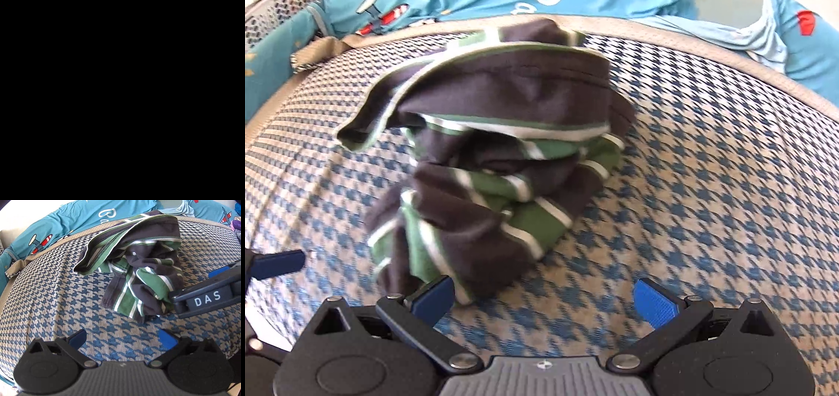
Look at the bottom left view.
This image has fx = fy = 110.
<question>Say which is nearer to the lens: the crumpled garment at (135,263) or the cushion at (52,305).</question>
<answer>the crumpled garment</answer>
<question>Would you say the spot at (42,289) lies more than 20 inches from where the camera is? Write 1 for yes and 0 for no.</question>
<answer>0</answer>
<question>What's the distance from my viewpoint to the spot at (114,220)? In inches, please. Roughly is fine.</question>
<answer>roughly 15 inches</answer>
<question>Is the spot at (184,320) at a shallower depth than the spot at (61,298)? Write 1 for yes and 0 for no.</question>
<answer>1</answer>
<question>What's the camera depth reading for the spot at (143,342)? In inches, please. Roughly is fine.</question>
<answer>roughly 6 inches</answer>
